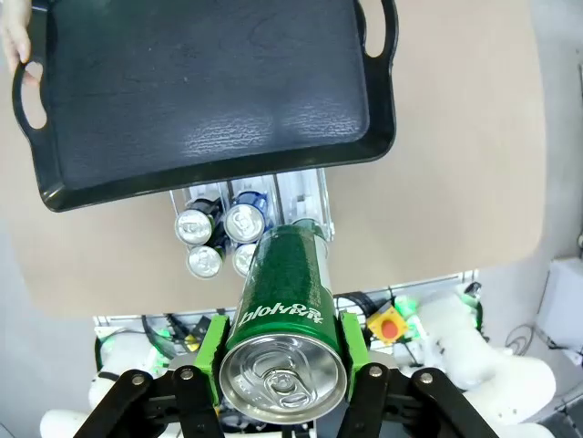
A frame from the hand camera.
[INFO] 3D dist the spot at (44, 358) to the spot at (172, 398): 274.4 cm
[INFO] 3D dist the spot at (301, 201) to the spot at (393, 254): 20.0 cm
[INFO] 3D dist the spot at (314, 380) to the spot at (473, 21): 62.6 cm
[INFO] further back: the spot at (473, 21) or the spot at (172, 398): the spot at (473, 21)
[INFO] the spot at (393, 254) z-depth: 58.8 cm
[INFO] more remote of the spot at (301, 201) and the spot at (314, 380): the spot at (301, 201)
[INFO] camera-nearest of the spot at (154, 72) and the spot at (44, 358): the spot at (154, 72)
